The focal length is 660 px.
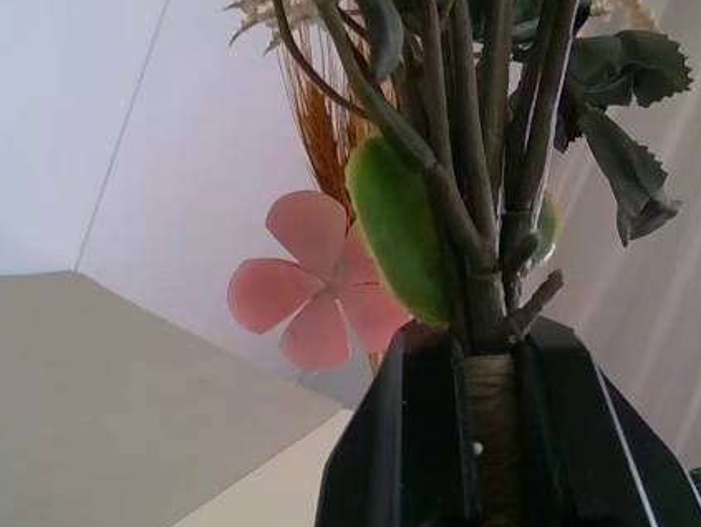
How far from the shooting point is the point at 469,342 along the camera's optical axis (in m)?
0.085

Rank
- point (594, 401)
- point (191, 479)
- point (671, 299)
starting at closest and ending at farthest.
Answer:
point (594, 401) → point (191, 479) → point (671, 299)

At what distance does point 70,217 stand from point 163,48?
23.9 centimetres

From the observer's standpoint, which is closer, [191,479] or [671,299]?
[191,479]

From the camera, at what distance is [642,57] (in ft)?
0.359

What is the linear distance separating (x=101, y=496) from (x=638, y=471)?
0.448 metres

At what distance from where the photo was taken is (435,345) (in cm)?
8.3

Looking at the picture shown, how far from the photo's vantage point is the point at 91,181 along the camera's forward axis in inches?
32.86

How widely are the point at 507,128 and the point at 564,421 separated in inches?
1.71

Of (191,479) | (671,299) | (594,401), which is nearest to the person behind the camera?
(594,401)

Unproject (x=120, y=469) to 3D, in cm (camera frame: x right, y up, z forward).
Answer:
(-16.5, -15.0, 48.2)

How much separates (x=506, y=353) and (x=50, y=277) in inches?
34.53

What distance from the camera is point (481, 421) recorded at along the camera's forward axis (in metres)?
0.079

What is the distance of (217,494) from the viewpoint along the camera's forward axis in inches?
19.39

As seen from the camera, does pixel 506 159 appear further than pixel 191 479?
No

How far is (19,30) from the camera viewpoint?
664 mm

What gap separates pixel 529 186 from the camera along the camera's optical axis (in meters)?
0.087

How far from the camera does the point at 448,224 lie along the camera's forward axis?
85mm

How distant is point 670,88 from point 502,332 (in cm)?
5.9

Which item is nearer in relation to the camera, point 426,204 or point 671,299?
point 426,204

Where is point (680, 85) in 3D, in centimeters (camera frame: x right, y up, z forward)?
(5.7, 3.1, 10.8)

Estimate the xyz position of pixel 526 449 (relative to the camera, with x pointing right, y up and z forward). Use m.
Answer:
(0.020, -0.022, 0.073)
